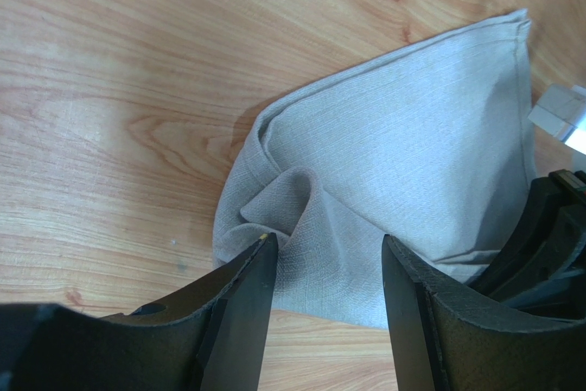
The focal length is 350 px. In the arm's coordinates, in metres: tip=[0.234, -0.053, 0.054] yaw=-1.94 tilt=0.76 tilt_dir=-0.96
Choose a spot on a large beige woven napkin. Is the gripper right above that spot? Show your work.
Large beige woven napkin: at (389, 151)
Going straight down, the gripper lands at: (321, 237)
Gap right in the picture ≈ 0.063 m
Gap up in the picture ≈ 0.030 m
Picture right, in the arm's axes = (cos(yaw), sin(yaw)) = (cos(-1.94), sin(-1.94)) = (-0.361, -0.933)
Picture up, in the arm's axes = (-sin(yaw), cos(yaw)) = (0.933, -0.361)
Move = gap right × picture right + gap up × picture up = 0.063 × (-0.361, -0.933) + 0.030 × (0.933, -0.361) = (0.005, -0.070) m
New position = tip + move = (0.234, -0.053) + (0.005, -0.070) = (0.239, -0.123) m
Distance to move = √(0.005² + (-0.070)²) = 0.070 m
Lined up (within 0.02 m)? 0.070 ≥ 0.02, so no
